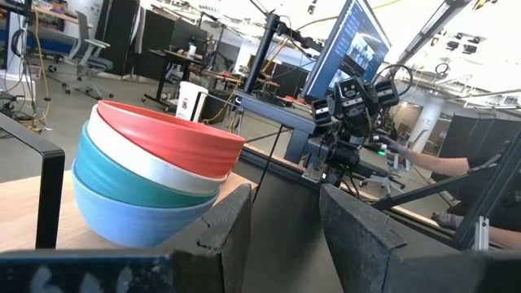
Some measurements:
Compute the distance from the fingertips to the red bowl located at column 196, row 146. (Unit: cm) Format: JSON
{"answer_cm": 13.3}

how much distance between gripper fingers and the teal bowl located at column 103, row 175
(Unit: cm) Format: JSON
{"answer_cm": 17.3}

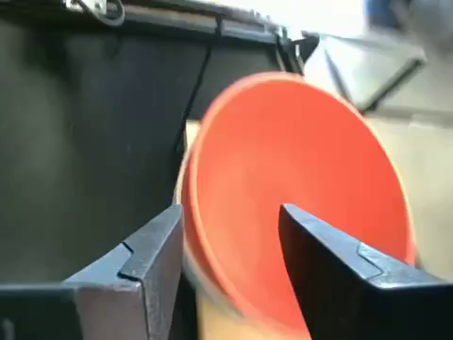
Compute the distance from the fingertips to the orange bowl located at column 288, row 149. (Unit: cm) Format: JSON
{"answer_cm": 13.5}

